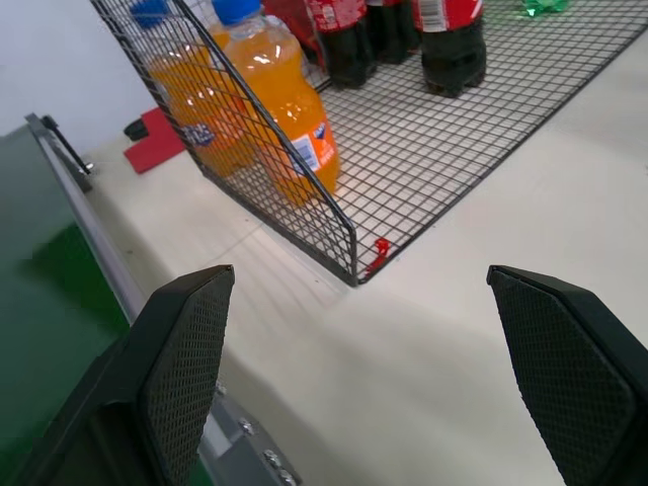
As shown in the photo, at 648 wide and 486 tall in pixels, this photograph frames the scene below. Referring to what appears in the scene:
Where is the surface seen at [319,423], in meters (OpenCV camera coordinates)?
(-0.002, 0.095, 0.211)

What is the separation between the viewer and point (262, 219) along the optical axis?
0.341 meters

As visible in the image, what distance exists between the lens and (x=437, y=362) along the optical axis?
0.213 meters

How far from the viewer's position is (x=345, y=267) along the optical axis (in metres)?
0.280

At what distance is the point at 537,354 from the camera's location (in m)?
0.082

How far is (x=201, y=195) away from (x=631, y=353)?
382 millimetres

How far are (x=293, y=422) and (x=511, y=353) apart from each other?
0.154 m

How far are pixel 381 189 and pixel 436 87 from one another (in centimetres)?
15.2

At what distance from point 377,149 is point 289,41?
131 mm

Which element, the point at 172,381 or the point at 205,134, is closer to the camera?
the point at 172,381

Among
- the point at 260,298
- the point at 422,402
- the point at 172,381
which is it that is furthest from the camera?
the point at 260,298

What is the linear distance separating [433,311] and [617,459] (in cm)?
17.6

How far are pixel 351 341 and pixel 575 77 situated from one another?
1.009ft

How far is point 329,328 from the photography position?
0.822 feet

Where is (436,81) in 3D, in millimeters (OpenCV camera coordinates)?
(105, -152, 371)

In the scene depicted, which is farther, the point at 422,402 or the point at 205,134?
the point at 205,134

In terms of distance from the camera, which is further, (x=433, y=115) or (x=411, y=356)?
(x=433, y=115)

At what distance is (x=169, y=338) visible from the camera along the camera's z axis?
66mm

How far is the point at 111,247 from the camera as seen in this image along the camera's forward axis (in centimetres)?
26.2

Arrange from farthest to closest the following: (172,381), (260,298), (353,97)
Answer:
(353,97)
(260,298)
(172,381)

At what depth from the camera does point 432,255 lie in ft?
0.866

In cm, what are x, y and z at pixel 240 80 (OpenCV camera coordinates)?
(-3.9, -7.7, 18.7)

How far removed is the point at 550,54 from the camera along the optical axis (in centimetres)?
38.4
